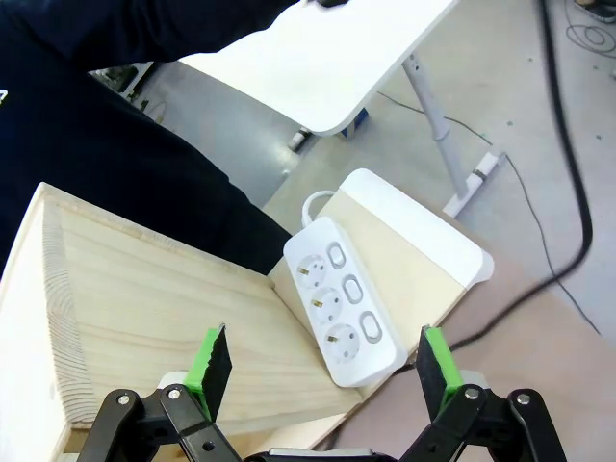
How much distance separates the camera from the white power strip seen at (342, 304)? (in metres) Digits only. 0.340
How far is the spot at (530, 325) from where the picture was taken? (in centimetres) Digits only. 30.8
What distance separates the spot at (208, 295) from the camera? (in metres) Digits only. 0.287
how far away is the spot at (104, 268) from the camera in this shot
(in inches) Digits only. 8.1
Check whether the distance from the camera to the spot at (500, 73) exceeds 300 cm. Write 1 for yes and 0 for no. 0
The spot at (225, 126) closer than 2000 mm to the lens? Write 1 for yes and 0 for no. 0
